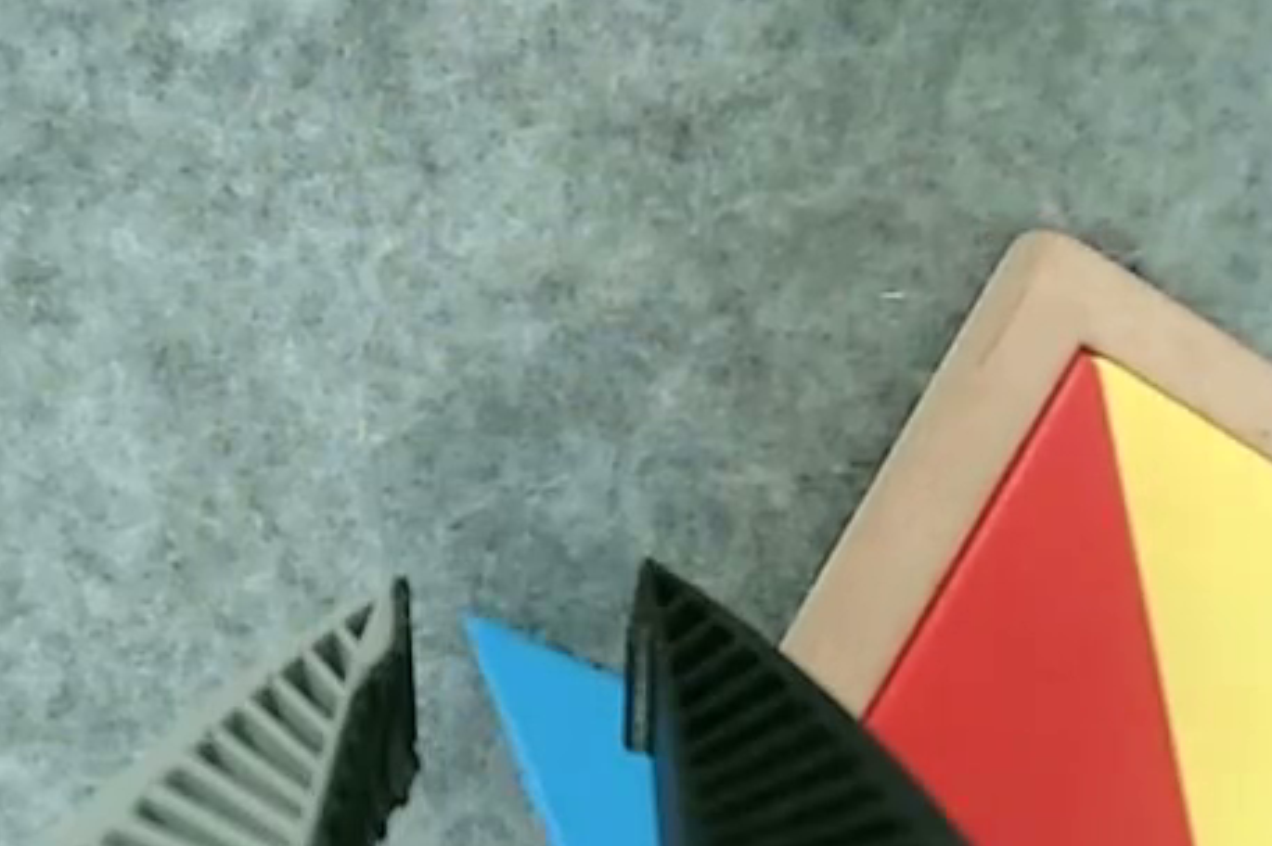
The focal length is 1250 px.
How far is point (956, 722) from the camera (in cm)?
14.7
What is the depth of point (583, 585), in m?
0.151
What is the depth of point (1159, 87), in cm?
15.5
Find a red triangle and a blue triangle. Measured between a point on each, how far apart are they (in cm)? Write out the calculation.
Red triangle: at (1020, 705), depth: about 14.7 cm
Blue triangle: at (560, 711), depth: about 14.4 cm
Offset across the image: about 5.4 cm
Depth offset = 14.7 - 14.4 = 0.3 cm
Straight-line distance = sqrt(offset across the image^2 + depth offset^2) = sqrt(5.4^2 + 0.3^2) = 5.4 cm
